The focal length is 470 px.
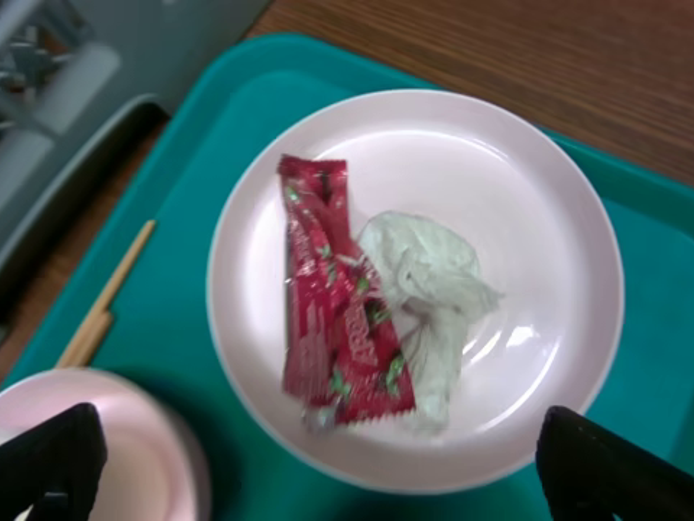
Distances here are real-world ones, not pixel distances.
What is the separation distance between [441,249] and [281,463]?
0.126 meters

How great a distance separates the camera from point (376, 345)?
18.3 cm

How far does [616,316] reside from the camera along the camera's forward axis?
7.89 inches

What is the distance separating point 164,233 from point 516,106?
205mm

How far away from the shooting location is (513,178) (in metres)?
0.232

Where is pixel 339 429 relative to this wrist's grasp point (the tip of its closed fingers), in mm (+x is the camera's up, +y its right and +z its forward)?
(-41, 2, 116)

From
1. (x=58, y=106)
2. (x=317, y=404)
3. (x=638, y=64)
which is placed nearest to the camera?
(x=317, y=404)

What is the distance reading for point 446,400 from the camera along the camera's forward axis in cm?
21.2

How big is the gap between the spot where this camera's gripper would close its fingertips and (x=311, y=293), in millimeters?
118

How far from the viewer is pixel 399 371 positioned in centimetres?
18.1

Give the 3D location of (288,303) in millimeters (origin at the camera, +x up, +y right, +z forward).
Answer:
(-20, -28, 223)

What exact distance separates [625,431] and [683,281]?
2.93 inches

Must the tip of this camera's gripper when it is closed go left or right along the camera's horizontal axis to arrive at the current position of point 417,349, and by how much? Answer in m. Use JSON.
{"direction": "right", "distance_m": 0.037}

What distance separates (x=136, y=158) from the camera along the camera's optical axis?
10.50 inches

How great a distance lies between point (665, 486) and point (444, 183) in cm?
18.7

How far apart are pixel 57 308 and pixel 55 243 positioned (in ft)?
0.145

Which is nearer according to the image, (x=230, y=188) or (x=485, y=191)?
(x=485, y=191)

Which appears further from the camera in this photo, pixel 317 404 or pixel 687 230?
pixel 687 230

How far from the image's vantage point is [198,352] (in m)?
0.239

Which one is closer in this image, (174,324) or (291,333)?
(291,333)

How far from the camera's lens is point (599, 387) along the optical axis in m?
0.196

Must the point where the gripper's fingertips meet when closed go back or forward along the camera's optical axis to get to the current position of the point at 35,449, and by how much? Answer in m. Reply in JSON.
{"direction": "back", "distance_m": 0.024}

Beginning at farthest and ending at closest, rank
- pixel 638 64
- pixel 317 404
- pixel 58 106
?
1. pixel 638 64
2. pixel 58 106
3. pixel 317 404

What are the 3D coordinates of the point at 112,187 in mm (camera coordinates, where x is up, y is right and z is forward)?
(43, -137, 265)

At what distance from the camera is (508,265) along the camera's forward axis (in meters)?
0.226

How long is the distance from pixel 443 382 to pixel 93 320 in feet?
0.599

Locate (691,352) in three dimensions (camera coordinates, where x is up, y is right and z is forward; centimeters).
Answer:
(-4.1, 15.3, 21.7)
